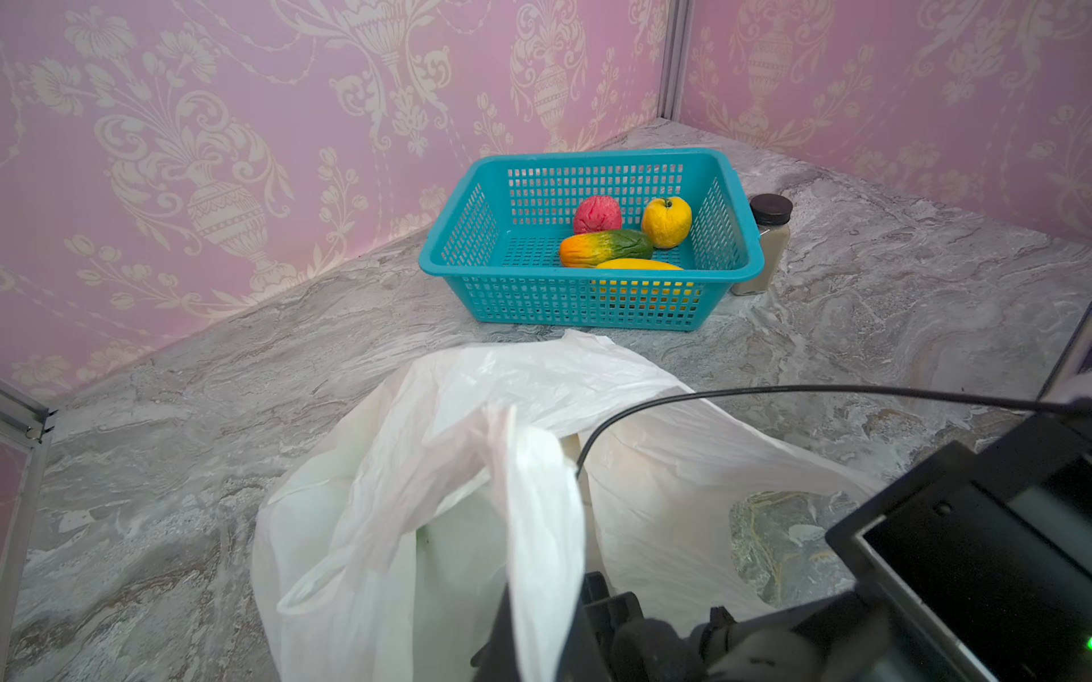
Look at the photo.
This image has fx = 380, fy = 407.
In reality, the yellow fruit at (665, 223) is 65 mm wide.
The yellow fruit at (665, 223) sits 511 mm from the camera.
